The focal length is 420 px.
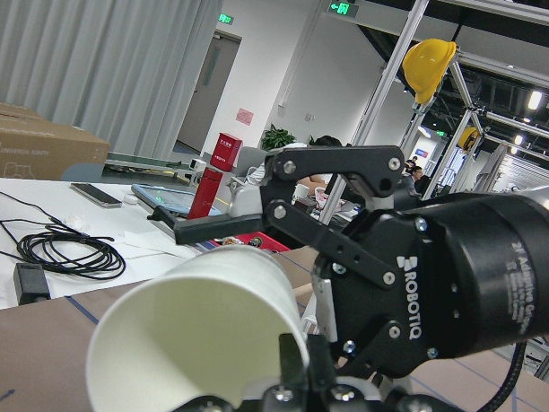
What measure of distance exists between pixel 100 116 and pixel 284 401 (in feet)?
13.982

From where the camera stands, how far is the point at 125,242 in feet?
3.675

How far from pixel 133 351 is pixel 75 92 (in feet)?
13.147

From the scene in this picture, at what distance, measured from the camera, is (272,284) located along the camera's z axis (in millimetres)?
170

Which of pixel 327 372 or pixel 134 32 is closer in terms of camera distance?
pixel 327 372

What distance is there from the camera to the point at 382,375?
0.205 metres

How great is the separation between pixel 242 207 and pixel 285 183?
0.070 ft

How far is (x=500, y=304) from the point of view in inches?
6.91

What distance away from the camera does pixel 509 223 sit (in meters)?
0.188

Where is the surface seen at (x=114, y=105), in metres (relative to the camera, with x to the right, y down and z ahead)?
(-1.534, -0.963, 4.005)

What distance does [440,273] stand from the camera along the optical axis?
0.189 meters

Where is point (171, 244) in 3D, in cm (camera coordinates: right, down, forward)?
(-30.3, 11.4, 122.9)

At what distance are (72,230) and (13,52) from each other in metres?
2.856

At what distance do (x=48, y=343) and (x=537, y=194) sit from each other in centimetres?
59.6

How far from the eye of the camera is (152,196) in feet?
4.847

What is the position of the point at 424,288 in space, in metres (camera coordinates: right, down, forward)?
(0.071, 0.039, 0.197)

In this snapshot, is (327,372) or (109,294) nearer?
(327,372)

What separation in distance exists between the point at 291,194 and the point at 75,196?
127.0cm

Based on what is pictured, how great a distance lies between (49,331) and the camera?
58.5 cm

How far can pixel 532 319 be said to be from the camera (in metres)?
0.182

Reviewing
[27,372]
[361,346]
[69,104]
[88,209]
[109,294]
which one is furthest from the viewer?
[69,104]

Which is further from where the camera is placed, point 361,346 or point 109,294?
point 109,294

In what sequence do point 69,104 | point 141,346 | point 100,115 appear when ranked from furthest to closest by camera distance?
point 100,115 > point 69,104 > point 141,346
